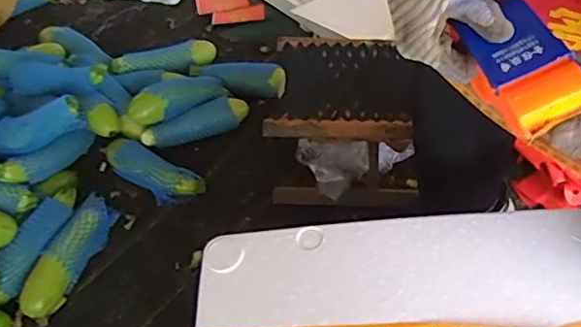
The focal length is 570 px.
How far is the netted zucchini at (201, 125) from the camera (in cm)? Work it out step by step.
Edge pixels: (145, 145), (247, 104)
Real span ~ 22.6 cm
Apparent span = sqrt((247 - 145)**2 + (145 - 104)**2) = 110 px
Depth = focal length * real span / apparent span = 570 * 22.6 / 110 = 117.1 cm
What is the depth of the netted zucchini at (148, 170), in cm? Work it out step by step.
Edge pixels: (109, 143), (202, 193)
Real span ~ 20.3 cm
Apparent span = sqrt((202 - 109)**2 + (193 - 143)**2) = 106 px
Depth = focal length * real span / apparent span = 570 * 20.3 / 106 = 109.2 cm
